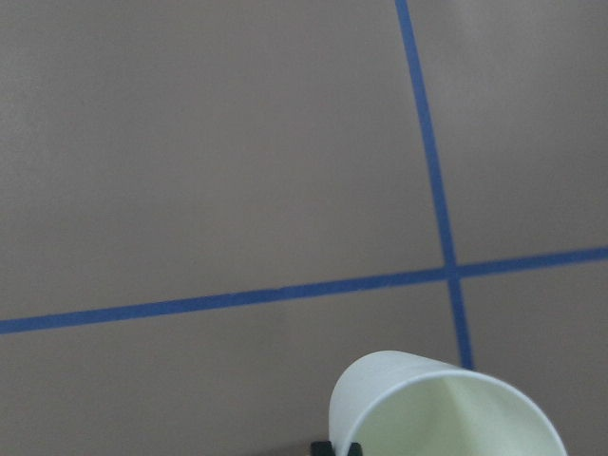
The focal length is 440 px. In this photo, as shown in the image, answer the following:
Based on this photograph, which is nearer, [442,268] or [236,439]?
[236,439]

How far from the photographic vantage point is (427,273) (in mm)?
352

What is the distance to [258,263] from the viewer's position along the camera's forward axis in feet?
1.146

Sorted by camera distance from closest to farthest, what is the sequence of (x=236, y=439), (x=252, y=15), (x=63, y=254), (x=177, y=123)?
(x=236, y=439) → (x=63, y=254) → (x=177, y=123) → (x=252, y=15)

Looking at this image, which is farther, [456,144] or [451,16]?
[451,16]

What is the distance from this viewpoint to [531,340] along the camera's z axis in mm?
343

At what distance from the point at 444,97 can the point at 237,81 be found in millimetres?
183

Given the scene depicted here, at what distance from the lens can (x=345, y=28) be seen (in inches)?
15.90

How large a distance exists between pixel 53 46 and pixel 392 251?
0.345 m

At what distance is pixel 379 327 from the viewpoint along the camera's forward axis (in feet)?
1.119

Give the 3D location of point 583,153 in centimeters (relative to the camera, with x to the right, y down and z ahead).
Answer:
(24.3, -6.7, 38.3)

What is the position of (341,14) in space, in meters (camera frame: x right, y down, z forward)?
(0.034, -0.199, 0.407)

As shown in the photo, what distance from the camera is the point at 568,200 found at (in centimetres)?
37.2

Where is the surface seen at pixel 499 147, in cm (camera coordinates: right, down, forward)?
(16.8, -7.1, 38.1)

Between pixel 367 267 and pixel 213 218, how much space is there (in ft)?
0.426

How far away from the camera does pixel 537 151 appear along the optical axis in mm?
382

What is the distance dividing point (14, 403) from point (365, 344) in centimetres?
25.9

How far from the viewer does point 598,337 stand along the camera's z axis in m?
0.346

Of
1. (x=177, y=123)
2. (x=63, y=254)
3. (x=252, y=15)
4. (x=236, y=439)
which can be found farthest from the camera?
(x=252, y=15)

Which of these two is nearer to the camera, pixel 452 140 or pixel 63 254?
pixel 63 254

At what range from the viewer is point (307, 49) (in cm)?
39.7

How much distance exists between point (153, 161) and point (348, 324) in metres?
0.207

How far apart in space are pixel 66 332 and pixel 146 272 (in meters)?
0.072
